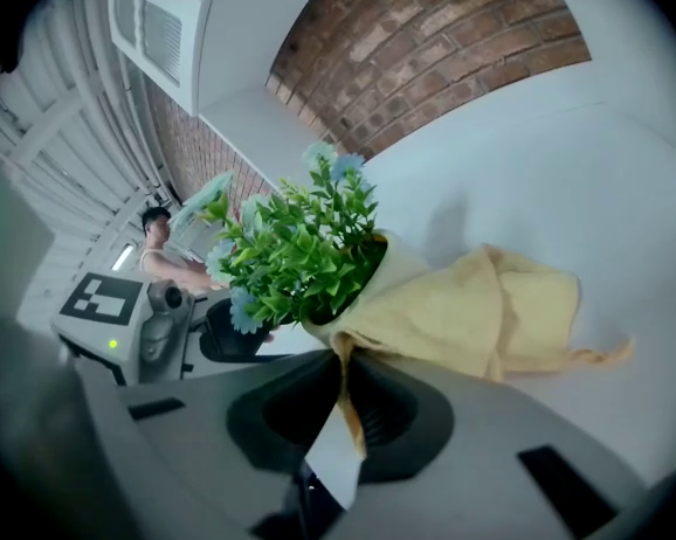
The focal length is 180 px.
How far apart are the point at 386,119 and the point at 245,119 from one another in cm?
39.7

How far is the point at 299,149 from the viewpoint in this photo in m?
0.450

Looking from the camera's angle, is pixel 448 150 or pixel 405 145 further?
pixel 405 145

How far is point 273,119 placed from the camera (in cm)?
40.2

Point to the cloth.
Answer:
(477, 310)

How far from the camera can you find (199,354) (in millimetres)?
106

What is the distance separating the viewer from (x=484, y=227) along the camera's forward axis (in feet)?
0.529

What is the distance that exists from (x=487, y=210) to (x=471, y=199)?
38mm

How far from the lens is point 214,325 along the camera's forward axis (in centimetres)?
13.9

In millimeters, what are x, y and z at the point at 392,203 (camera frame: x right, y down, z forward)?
(115, -140, 350)

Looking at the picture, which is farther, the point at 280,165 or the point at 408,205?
the point at 280,165

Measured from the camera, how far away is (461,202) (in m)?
0.208

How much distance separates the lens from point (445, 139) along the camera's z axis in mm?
306

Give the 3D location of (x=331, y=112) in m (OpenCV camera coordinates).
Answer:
(-0.023, -0.508, 0.455)

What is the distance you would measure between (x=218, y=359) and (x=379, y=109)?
626mm

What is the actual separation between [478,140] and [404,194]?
0.186m

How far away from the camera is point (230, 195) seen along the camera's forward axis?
134.1 centimetres

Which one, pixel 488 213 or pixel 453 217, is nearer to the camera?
pixel 488 213
